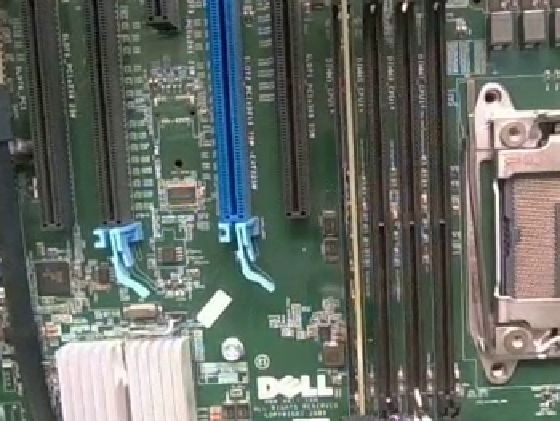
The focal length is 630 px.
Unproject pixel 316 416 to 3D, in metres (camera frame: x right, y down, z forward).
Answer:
(0.013, 0.074, 0.223)

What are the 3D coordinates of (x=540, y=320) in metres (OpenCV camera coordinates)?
(0.089, 0.038, 0.206)

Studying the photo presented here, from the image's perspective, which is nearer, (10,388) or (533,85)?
(533,85)

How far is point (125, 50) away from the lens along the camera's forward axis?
0.220 meters

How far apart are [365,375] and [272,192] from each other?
7.1 cm

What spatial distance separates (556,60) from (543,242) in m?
0.061

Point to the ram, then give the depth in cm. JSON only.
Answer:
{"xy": [351, 186], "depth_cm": 19.3}

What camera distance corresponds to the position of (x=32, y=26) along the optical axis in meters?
0.214

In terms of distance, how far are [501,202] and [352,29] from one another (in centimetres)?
7.6

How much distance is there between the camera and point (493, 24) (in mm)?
202

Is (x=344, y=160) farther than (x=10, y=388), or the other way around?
(x=10, y=388)

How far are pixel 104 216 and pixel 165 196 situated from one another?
2.1 centimetres

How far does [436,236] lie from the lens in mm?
211

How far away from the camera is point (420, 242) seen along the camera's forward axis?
0.211 m

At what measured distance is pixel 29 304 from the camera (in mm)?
224

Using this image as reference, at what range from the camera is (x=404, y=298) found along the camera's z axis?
213 mm

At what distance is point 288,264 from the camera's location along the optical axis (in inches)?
8.64

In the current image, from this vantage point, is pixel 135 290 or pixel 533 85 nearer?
pixel 533 85
